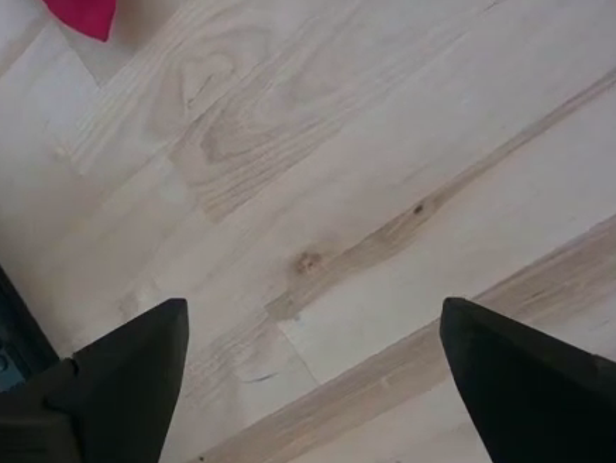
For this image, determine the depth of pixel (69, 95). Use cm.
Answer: 23.6 cm
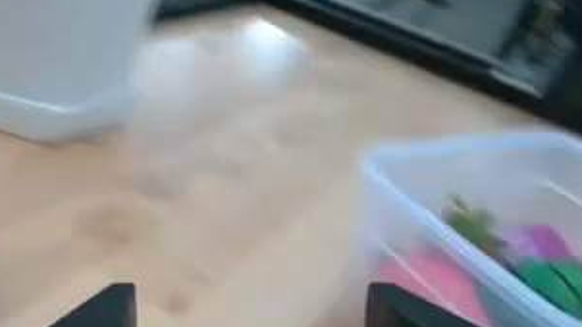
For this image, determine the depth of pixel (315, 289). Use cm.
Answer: 31.7 cm
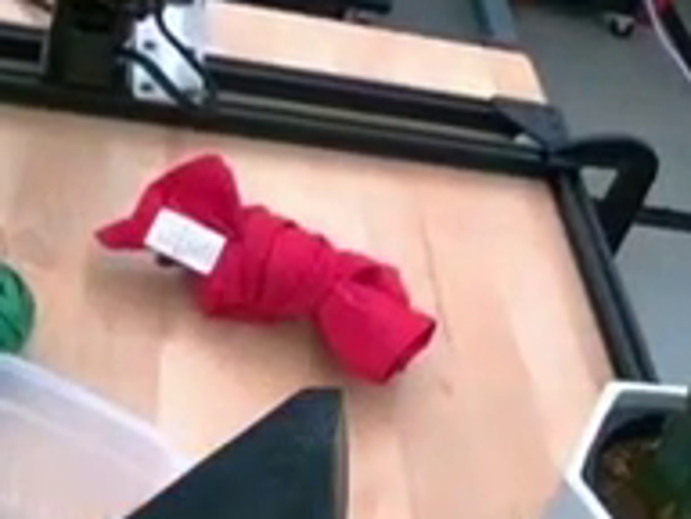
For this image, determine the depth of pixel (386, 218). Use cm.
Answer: 83.8 cm
